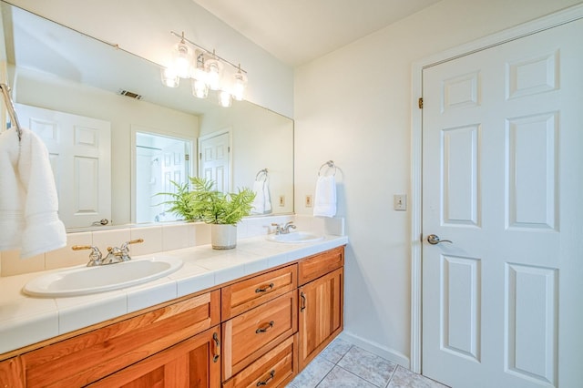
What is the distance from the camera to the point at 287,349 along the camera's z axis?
1377 mm

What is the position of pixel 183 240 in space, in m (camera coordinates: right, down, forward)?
(-0.65, 0.28, 1.43)

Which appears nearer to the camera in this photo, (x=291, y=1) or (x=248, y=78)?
(x=291, y=1)

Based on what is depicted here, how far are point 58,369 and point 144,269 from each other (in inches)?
19.8

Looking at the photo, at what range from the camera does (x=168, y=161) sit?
1.47 m

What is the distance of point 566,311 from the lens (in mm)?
1149

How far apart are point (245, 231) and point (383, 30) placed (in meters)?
1.79

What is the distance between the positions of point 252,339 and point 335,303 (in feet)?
2.69

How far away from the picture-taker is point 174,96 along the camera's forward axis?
149 centimetres

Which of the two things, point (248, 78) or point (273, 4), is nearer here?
point (273, 4)

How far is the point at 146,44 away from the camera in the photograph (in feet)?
4.34

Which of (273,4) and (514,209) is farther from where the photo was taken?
(273,4)

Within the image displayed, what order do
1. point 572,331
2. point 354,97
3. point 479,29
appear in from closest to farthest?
1. point 572,331
2. point 479,29
3. point 354,97

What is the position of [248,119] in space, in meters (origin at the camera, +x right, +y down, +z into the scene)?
(-0.35, -0.60, 1.94)

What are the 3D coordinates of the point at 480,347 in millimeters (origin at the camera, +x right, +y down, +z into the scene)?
(1073, 872, 1354)

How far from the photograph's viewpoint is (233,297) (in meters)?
1.09

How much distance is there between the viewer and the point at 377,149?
175cm

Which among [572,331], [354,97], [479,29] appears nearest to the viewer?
[572,331]

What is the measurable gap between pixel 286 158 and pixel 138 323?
5.55ft

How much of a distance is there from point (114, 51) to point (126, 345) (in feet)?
4.46

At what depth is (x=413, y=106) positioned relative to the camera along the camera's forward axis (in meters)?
1.58

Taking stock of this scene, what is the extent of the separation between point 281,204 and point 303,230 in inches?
12.2

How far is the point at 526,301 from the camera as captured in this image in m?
1.23
